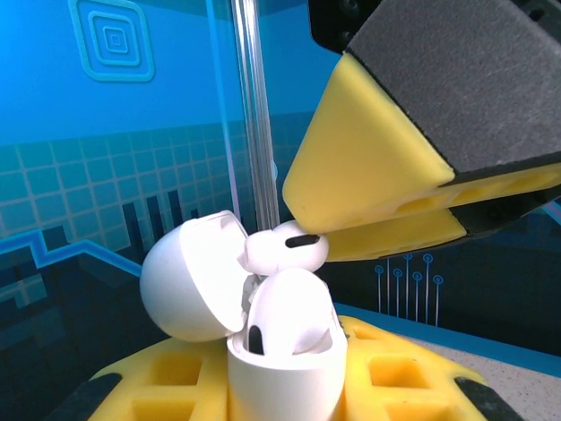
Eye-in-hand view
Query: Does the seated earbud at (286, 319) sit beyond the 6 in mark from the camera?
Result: no
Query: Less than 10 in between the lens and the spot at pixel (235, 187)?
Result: no
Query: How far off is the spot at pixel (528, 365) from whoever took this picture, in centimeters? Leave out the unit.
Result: 53.4
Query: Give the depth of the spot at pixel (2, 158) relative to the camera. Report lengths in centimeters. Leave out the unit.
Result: 40.9
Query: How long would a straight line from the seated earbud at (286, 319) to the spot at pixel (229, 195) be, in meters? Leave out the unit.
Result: 0.664
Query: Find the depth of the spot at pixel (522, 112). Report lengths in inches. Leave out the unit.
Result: 2.4
